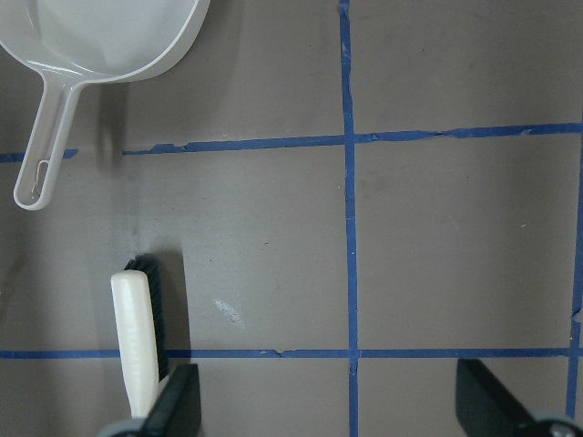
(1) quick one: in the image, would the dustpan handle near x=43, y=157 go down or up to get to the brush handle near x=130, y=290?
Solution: Down
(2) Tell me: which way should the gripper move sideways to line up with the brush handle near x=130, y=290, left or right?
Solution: Left
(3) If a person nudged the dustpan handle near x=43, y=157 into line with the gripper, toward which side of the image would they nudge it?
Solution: Right
